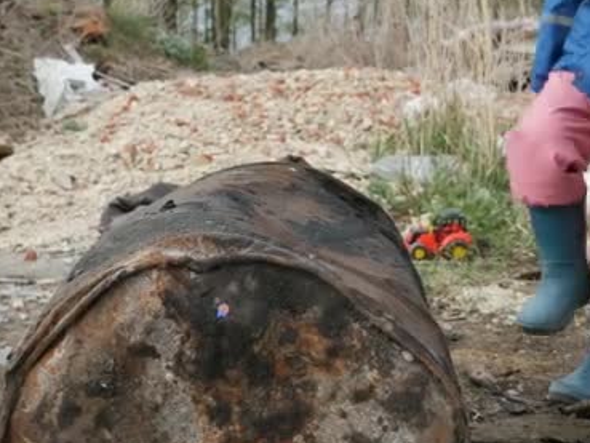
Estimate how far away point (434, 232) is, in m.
4.443
